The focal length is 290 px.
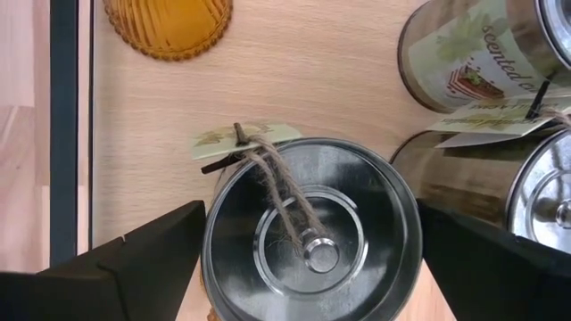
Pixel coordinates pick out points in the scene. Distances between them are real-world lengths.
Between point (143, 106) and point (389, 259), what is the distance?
0.498ft

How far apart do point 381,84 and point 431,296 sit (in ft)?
1.037

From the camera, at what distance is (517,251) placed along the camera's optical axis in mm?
67

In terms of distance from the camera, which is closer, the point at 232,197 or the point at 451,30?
the point at 232,197

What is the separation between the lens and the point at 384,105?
0.197 meters

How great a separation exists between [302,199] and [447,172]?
3.56 inches

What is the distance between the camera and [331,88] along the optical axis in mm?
189

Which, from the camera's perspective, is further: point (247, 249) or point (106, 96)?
point (106, 96)

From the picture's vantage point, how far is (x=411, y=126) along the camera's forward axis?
201 millimetres

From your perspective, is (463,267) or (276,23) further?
(276,23)

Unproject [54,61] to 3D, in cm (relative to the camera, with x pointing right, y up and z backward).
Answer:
(-10.2, 4.5, -12.9)

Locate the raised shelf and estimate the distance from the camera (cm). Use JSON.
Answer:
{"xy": [295, 81], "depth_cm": 18.4}

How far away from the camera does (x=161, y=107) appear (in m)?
0.170

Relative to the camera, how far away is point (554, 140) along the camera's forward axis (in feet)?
0.366

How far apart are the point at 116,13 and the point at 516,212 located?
0.683ft

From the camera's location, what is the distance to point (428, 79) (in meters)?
0.173

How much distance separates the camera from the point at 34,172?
0.961 ft

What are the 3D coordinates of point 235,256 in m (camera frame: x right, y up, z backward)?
(-0.016, -0.032, -0.098)
